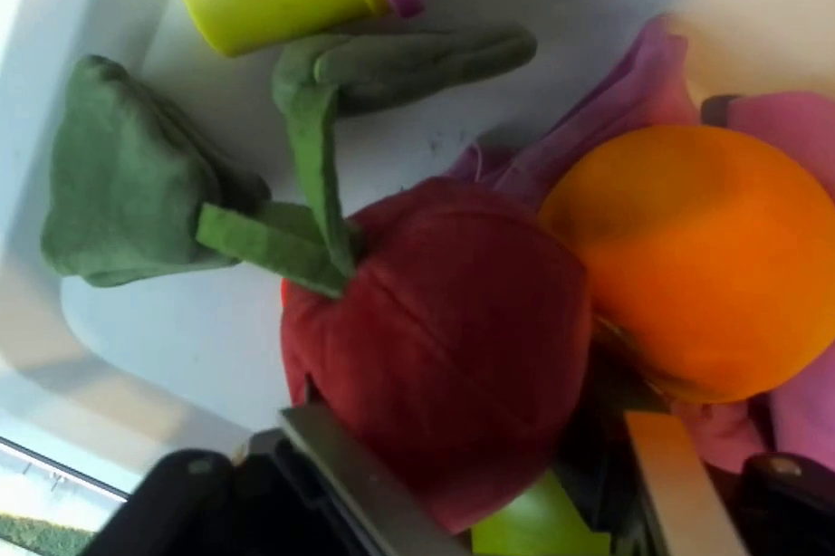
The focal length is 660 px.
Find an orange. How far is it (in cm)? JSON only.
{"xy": [699, 225], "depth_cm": 14.5}
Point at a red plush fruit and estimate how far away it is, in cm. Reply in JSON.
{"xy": [441, 356], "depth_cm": 12.3}
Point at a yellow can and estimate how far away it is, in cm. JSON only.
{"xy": [248, 18], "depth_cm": 16.4}
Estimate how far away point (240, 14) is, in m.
0.16
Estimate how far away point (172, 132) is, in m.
0.17
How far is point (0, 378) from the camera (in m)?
0.25
